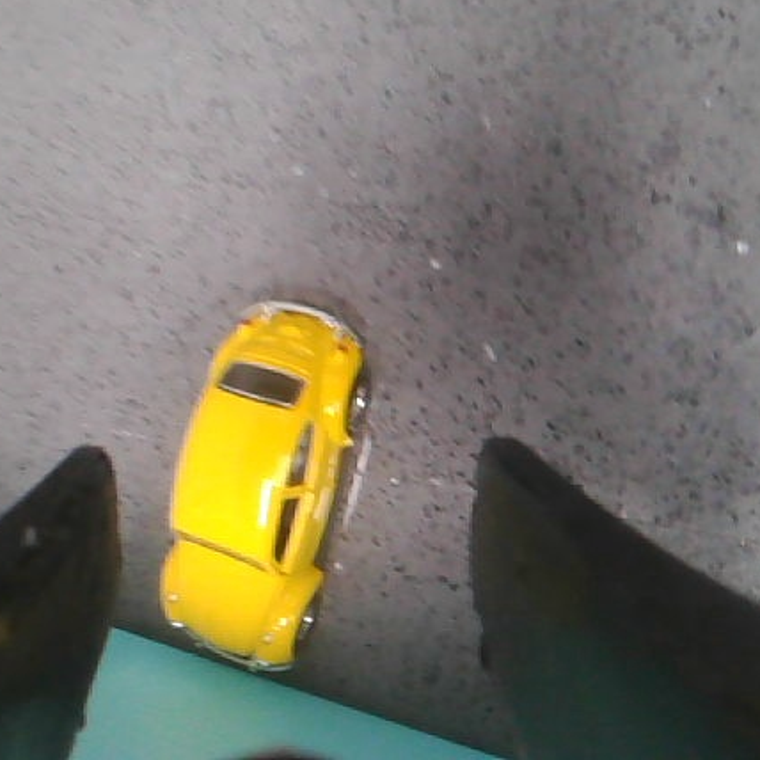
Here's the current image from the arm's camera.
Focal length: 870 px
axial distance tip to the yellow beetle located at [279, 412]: 12 centimeters.
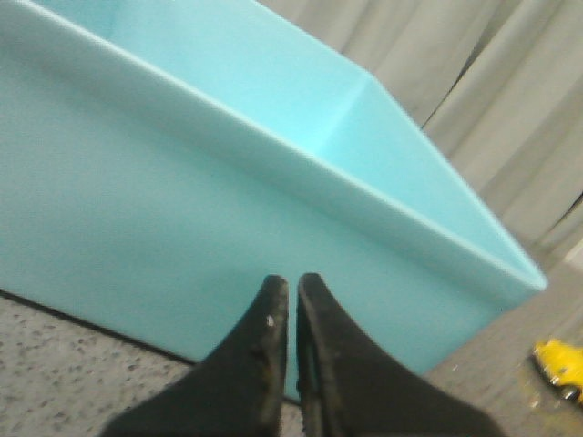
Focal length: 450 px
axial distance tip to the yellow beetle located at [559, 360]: 21 centimeters.
